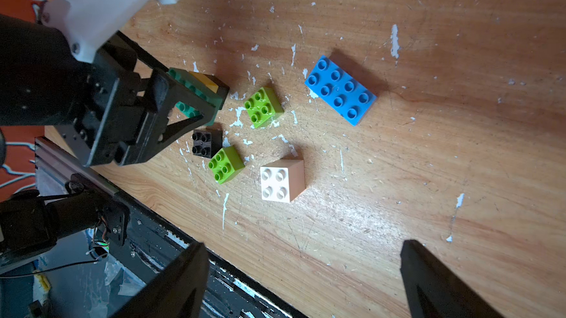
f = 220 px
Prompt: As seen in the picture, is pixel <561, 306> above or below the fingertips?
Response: below

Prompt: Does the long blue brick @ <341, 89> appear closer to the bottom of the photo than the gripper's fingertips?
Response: no

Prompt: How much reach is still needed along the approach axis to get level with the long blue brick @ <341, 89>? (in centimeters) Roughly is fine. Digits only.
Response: 13

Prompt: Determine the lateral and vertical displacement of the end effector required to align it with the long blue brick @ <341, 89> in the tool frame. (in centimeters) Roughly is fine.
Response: right 3 and up 3

